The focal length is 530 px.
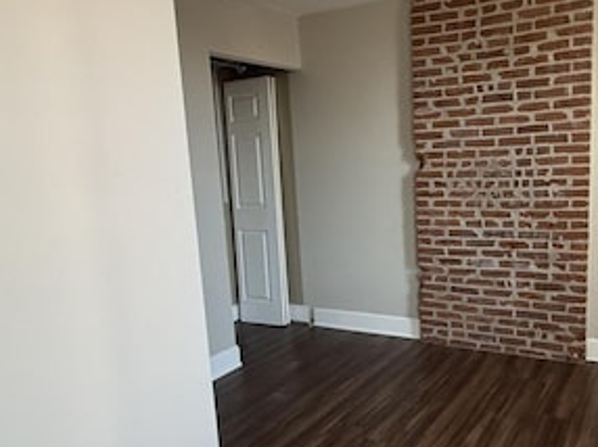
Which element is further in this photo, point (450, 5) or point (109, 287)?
point (450, 5)

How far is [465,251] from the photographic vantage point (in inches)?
142

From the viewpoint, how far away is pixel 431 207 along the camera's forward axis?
375 centimetres

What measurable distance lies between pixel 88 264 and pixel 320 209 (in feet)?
9.90

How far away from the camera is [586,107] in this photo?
3.02m

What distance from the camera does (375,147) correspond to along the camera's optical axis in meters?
4.03

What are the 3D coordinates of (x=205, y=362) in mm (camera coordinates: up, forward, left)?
(-447, 1771, 272)

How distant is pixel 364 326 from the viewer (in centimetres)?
426

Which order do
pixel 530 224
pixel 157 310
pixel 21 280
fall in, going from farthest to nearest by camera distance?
pixel 530 224, pixel 157 310, pixel 21 280

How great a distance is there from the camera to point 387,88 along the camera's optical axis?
154 inches

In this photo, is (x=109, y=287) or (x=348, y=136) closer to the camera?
(x=109, y=287)

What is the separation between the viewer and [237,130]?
15.2 feet

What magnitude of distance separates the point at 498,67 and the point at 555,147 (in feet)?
2.11

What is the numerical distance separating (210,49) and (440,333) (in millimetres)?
2496

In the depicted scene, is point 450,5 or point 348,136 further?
point 348,136

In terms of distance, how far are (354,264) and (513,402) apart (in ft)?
5.92

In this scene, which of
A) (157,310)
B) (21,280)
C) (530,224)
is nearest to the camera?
(21,280)

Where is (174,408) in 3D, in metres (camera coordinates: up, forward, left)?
(-0.56, 1.69, 0.35)

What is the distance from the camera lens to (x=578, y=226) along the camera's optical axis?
3.12 m

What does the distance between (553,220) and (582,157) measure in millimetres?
434

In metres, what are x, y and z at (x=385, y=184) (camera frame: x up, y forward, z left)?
(0.29, 4.02, -0.70)

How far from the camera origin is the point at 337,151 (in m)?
4.23

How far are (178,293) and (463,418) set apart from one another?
174 centimetres
